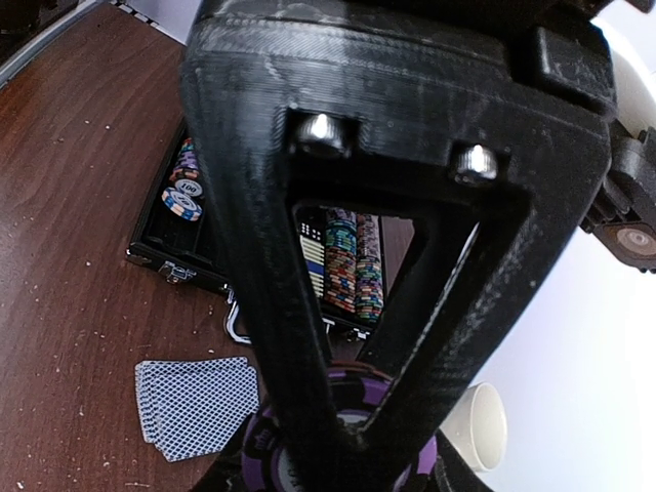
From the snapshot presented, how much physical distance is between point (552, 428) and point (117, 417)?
0.524 metres

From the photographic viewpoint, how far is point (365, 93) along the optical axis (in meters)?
0.039

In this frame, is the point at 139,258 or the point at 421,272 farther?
the point at 139,258

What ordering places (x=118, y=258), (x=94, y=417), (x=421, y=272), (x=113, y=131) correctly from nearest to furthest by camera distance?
(x=421, y=272), (x=94, y=417), (x=118, y=258), (x=113, y=131)

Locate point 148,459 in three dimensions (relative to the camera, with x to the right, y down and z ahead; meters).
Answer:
(-0.136, 0.160, 0.198)

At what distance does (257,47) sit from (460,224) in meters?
0.051

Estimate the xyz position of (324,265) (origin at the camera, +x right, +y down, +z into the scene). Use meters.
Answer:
(-0.009, 0.025, 0.379)

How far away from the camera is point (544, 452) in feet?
1.216

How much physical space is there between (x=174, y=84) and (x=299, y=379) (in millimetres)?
418

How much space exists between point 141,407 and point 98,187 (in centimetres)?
18.7

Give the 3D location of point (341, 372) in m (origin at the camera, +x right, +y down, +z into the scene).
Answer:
(0.002, 0.026, 0.066)

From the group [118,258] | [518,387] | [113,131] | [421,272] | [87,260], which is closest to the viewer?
[421,272]

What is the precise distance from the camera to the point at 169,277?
256 mm

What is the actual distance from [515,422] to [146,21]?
2.609 ft

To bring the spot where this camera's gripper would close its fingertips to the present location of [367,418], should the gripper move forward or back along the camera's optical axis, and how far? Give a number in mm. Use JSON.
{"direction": "back", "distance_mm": 34}

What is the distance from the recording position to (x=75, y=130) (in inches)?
9.93

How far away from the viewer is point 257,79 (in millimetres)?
38

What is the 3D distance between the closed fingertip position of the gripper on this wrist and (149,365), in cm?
18.0

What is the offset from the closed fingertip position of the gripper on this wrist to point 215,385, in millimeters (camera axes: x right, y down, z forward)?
(-90, 53, 146)

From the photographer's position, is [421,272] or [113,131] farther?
[113,131]

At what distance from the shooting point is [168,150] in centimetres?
29.1

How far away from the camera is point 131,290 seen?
247 mm

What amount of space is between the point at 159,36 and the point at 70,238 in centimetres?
30.8

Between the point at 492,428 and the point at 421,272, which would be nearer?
the point at 421,272

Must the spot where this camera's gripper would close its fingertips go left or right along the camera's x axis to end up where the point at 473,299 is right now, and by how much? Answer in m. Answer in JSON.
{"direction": "right", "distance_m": 0.019}

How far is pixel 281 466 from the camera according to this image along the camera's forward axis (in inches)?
2.43

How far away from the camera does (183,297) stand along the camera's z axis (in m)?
0.279
